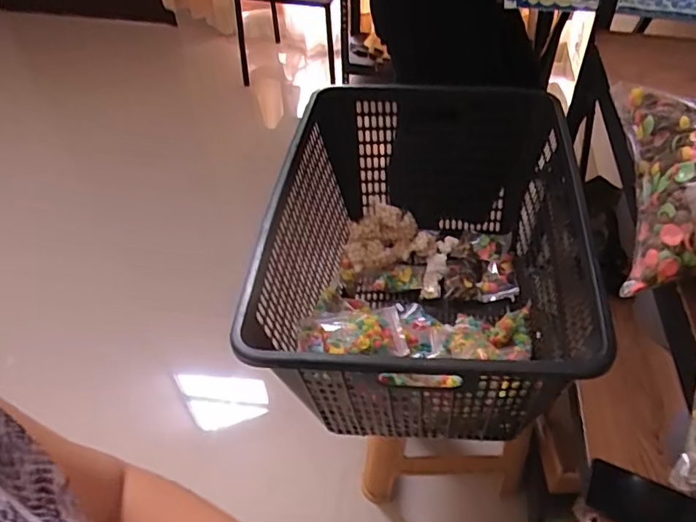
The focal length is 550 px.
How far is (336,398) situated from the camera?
72.9 centimetres

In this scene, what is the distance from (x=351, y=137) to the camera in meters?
1.029

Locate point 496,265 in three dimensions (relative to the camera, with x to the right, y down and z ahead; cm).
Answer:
(28.7, 0.9, 103.2)

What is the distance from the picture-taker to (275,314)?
0.762 meters

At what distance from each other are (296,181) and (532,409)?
1.564ft

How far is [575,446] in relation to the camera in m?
1.012

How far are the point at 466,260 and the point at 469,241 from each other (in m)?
0.039

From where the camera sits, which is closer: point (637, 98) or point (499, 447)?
point (637, 98)

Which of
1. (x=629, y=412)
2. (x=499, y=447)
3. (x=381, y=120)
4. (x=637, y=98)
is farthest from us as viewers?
(x=499, y=447)

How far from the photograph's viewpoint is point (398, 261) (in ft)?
3.472

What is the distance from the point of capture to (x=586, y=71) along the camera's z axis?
1.056m

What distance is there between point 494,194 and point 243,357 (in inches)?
27.90

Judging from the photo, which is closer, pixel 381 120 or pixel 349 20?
pixel 381 120

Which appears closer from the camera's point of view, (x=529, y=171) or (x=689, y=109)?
(x=689, y=109)

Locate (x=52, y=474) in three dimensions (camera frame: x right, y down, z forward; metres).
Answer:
(-0.136, 0.100, 0.280)

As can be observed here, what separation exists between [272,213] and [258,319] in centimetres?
15.2

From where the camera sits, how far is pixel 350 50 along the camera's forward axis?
2501mm

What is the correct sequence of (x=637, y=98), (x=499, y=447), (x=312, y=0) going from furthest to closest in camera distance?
(x=312, y=0)
(x=499, y=447)
(x=637, y=98)

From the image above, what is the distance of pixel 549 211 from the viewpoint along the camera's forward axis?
1.188 meters

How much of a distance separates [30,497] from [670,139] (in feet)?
1.885

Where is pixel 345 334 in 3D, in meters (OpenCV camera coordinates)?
(-0.001, 0.099, 0.750)

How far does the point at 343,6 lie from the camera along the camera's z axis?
98.54 inches

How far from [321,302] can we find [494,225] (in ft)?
1.481
